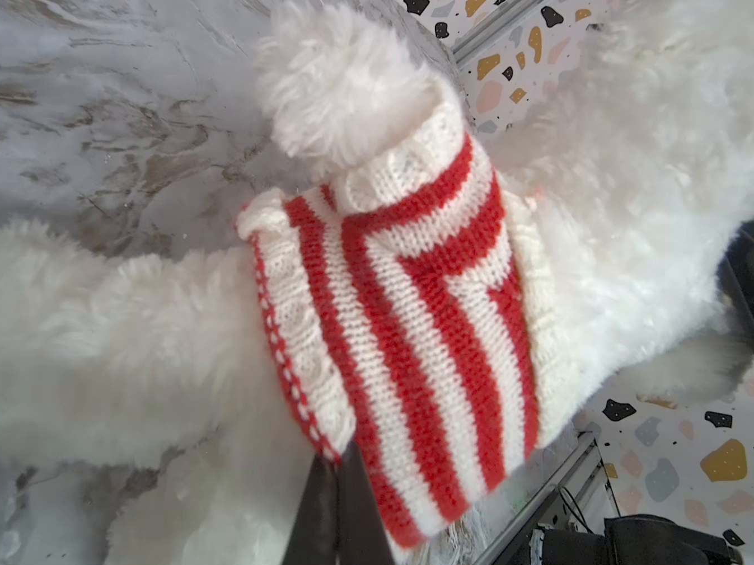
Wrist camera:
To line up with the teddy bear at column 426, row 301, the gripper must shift right.
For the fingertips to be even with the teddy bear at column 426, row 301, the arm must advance 1.3 centimeters.
